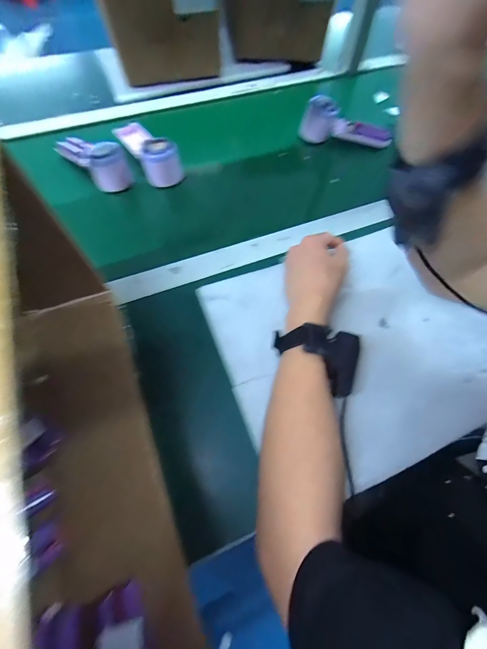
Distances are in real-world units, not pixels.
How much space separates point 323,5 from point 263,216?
477 mm

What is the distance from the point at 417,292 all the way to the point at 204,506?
371 millimetres

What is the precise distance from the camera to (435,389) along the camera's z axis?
31.4 centimetres

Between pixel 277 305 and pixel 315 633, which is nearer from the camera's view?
pixel 315 633

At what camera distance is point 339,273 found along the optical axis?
0.330m

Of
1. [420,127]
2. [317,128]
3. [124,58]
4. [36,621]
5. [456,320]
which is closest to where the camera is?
[420,127]

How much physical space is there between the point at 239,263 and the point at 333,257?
13.6 centimetres

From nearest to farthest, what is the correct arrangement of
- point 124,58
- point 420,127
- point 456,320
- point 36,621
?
point 420,127 → point 36,621 → point 456,320 → point 124,58

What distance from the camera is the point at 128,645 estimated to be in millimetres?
217

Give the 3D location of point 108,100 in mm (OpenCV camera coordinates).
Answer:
(-291, -484, 614)

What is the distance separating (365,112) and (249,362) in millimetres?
752

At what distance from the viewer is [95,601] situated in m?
0.242

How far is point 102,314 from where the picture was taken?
37.6 cm

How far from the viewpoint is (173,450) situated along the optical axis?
0.999ft

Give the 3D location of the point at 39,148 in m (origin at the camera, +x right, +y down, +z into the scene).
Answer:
(-0.363, -0.313, 0.506)

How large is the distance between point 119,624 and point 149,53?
87.9 centimetres

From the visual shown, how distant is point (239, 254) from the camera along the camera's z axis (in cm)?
42.4

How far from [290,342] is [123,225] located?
416 millimetres

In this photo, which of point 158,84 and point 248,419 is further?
point 158,84

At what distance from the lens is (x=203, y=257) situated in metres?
0.424

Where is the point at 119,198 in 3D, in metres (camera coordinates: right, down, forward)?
(-0.220, -0.223, 0.504)

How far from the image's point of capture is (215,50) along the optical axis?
58.6 centimetres

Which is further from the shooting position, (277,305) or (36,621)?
(277,305)
